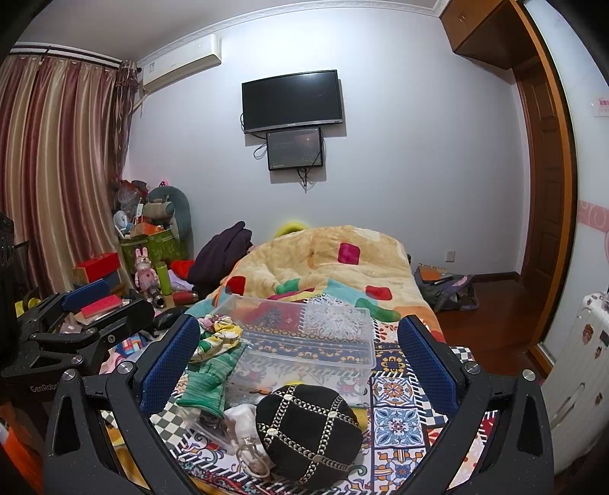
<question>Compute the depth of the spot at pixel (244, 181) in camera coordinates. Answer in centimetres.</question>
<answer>~175.2 cm</answer>
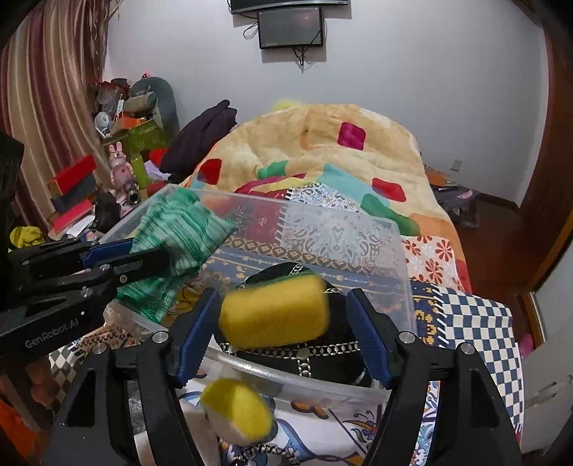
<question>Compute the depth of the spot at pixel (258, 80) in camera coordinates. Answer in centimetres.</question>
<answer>~127.3 cm</answer>
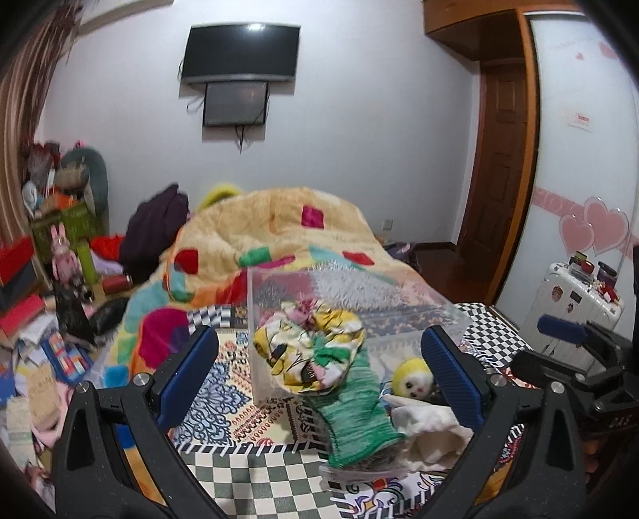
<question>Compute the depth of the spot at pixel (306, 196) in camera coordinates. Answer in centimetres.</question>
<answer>~91.2 cm</answer>
